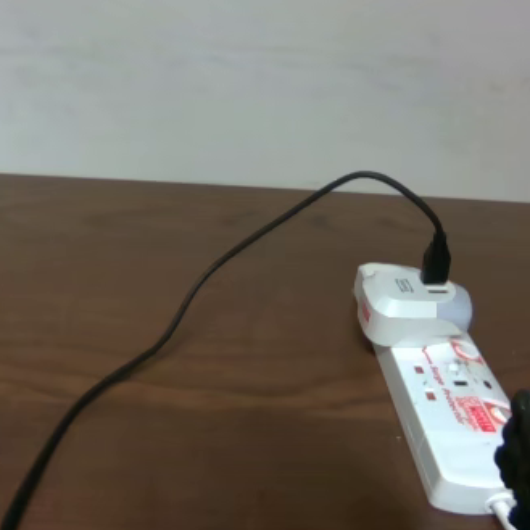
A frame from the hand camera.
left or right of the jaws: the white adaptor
Right
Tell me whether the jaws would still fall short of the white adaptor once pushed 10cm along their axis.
Yes
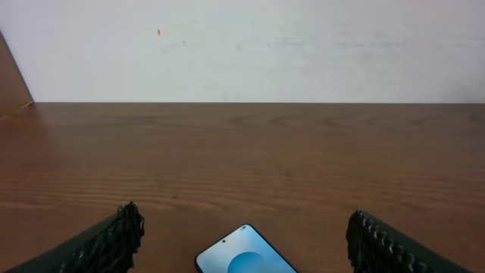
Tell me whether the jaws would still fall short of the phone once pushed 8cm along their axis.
Yes
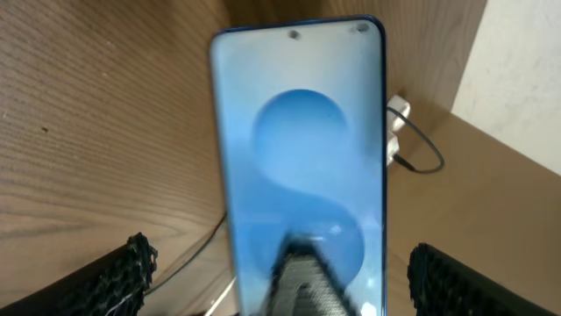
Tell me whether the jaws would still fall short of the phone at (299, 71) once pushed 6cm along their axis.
No
